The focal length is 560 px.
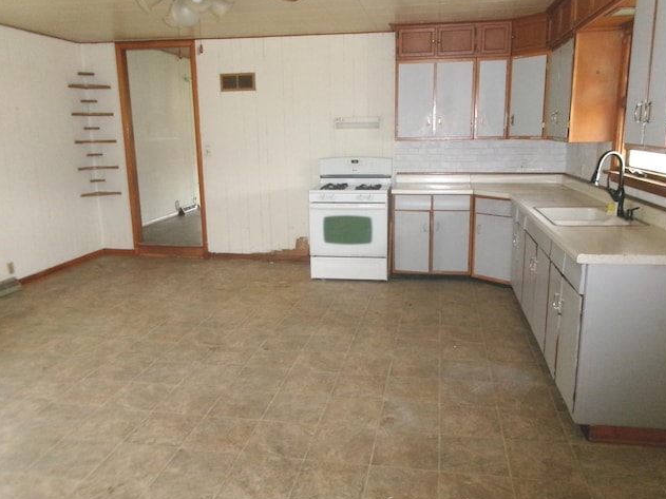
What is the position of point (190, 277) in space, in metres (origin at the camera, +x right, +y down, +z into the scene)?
(-1.37, 0.28, 5.40)

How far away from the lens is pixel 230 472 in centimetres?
236

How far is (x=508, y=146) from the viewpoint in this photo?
5.38m

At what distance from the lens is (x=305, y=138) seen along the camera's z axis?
5787 millimetres

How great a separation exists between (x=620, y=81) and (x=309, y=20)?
8.41 ft

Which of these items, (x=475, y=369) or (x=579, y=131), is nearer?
(x=475, y=369)

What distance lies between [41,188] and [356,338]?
3600 millimetres

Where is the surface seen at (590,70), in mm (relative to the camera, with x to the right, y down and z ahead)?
(1766, -1230, 3832)

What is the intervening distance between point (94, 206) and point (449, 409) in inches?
194

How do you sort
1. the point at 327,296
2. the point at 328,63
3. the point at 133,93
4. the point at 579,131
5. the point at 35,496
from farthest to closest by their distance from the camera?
the point at 133,93 → the point at 328,63 → the point at 327,296 → the point at 579,131 → the point at 35,496

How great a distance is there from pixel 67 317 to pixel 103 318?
0.30m

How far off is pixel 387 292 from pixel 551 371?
1.97m

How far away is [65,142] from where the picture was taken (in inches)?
227

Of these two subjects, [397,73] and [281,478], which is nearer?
[281,478]

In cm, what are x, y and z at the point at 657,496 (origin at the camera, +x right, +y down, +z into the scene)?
(125, 95, 215)

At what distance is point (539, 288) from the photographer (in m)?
3.39

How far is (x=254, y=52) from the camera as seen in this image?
569 cm

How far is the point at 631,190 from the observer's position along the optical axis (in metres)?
3.54

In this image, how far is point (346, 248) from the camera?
514cm

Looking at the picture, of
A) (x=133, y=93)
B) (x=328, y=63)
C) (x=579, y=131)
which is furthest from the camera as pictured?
(x=133, y=93)

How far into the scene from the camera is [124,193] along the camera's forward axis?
6.27 meters

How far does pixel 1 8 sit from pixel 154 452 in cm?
378
